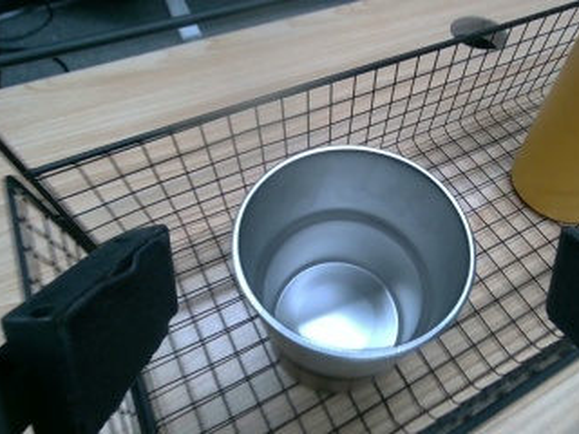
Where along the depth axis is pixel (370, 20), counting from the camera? 33.8 centimetres
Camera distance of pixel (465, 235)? 12.8 centimetres
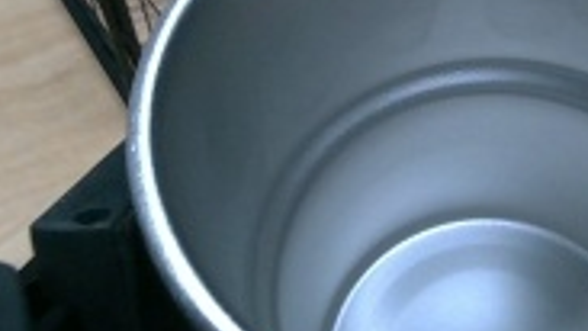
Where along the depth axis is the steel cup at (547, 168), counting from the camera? 11.8 centimetres
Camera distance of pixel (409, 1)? 9.3 centimetres
